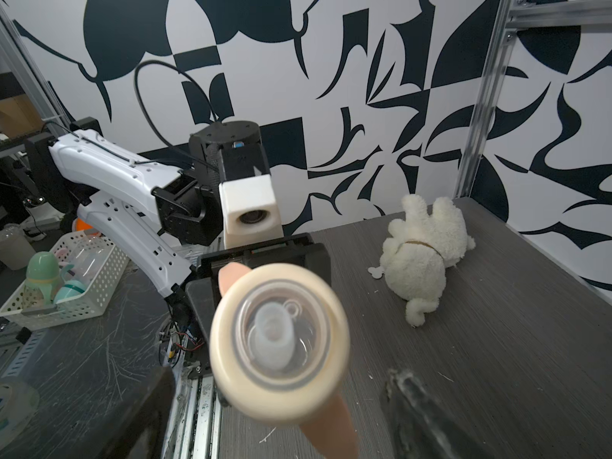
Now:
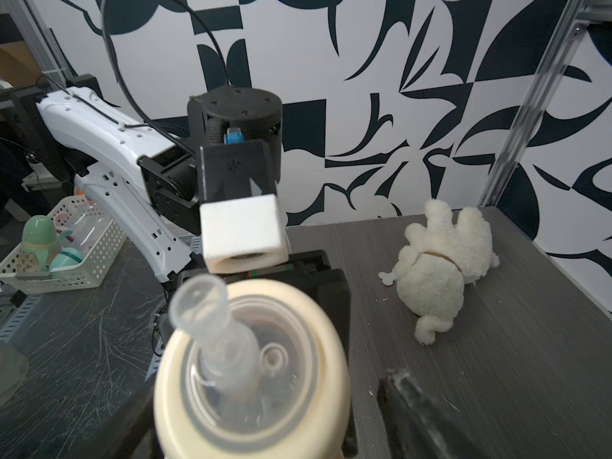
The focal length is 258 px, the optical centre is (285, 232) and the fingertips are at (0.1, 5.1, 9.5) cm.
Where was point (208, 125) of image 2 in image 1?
[208, 150]
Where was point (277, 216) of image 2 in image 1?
[272, 187]
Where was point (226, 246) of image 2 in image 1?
[241, 205]
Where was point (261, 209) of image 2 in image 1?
[262, 183]
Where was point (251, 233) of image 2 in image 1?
[257, 197]
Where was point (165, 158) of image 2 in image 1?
[172, 187]
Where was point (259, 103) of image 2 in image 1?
[242, 129]
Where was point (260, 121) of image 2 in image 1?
[246, 139]
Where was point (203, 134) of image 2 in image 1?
[204, 158]
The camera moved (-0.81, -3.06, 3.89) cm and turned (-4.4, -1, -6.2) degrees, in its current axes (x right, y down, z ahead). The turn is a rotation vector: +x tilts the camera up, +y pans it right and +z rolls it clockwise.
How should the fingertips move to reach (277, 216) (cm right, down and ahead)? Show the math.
In image 1: (272, 187)
Lens distortion: small
Without the rotation = (272, 187) rotated by (4.4, 1, 6.2) degrees = (282, 165)
Disparity in y = 165 - 216 = -51 px
Pixels from centre = 165 - 232 = -67 px
Depth = (focal length * move down - pixels from centre * move ahead) / disparity = (258 * (-3.06) - (-67) * 3.89) / (-51) = (-789.48 - (-260.63)) / (-51) = -528.85 / (-51) = 10.4 cm
Right of the camera = (x - centre x) * depth / focal length = (277 - 285) * 10.4 / 258 = -0.3 cm
Down from the camera = (y - centre y) * depth / focal length = (216 - 232) * 10.4 / 258 = -0.6 cm
Offset = (right, down, depth) - fingertips = (-0.3, -0.6, 10.4) - (0.1, 5.1, 9.5) = (-0.4, -5.7, 0.9) cm
Between the fingers? no
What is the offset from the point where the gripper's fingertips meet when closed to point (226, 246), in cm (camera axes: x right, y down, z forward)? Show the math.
In image 1: (241, 205)
Lens distortion: small
Without the rotation = (241, 205) rotated by (4.4, 1, 6.2) degrees = (249, 180)
Disparity in y = 180 - 246 = -66 px
Pixels from centre = 180 - 232 = -52 px
Depth = (focal length * move down - pixels from centre * move ahead) / disparity = (258 * (-3.06) - (-52) * 3.89) / (-66) = (-789.48 - (-202.28)) / (-66) = -587.2 / (-66) = 8.9 cm
Right of the camera = (x - centre x) * depth / focal length = (226 - 285) * 8.9 / 258 = -2.0 cm
Down from the camera = (y - centre y) * depth / focal length = (246 - 232) * 8.9 / 258 = 0.5 cm
Offset = (right, down, depth) - fingertips = (-2.0, 0.5, 8.9) - (0.1, 5.1, 9.5) = (-2.1, -4.6, -0.6) cm
Between the fingers? no
